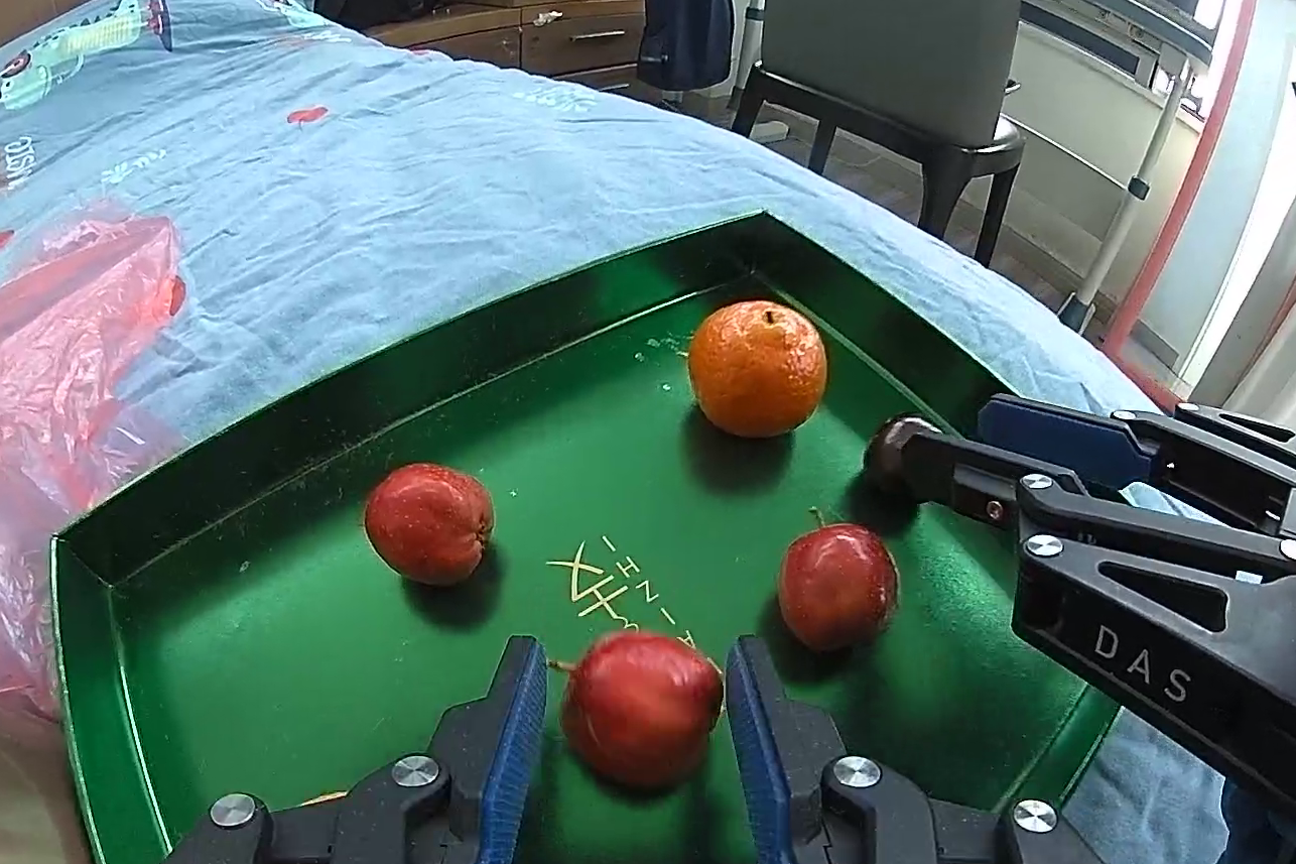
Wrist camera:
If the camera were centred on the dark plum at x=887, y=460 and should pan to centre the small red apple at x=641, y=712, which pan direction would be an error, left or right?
right
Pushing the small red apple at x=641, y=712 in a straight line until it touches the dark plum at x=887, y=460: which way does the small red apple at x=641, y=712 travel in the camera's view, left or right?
right
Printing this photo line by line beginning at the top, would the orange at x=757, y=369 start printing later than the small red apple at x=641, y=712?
no
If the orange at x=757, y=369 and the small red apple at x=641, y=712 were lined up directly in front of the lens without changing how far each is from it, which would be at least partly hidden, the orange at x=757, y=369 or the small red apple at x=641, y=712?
the orange
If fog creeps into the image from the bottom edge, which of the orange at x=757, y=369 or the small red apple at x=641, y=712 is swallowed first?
the small red apple
